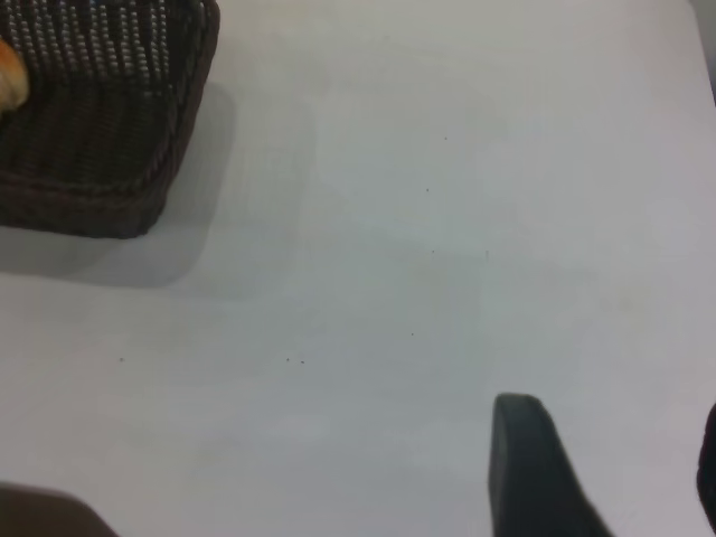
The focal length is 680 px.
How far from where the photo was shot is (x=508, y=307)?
0.489 metres

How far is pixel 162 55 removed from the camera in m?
0.541

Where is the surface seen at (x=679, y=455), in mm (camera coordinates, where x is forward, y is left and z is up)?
(443, -211, -117)

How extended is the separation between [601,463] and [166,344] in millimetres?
292

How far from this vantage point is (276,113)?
1.860 feet

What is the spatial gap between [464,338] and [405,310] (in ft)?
0.149

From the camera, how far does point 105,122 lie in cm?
54.2

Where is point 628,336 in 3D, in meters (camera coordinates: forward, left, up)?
(0.485, -0.195, -0.044)

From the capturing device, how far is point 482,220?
0.527 metres

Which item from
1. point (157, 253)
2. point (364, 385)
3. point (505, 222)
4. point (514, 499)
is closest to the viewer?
point (514, 499)

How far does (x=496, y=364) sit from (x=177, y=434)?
214mm

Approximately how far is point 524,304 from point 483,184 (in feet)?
0.364

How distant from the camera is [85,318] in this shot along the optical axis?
1.507 feet

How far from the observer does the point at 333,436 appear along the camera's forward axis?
43.1cm

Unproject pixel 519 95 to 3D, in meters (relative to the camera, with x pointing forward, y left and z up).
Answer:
(0.600, -0.147, 0.157)

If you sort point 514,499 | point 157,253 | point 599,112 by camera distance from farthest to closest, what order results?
1. point 599,112
2. point 157,253
3. point 514,499

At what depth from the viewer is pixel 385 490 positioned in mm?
416

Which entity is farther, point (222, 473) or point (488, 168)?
point (488, 168)

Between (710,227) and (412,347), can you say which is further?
(710,227)

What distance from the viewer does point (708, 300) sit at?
1.660ft

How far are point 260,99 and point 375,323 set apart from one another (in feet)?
0.749

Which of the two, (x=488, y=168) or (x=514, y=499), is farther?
(x=488, y=168)

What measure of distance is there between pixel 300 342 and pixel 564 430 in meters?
0.182
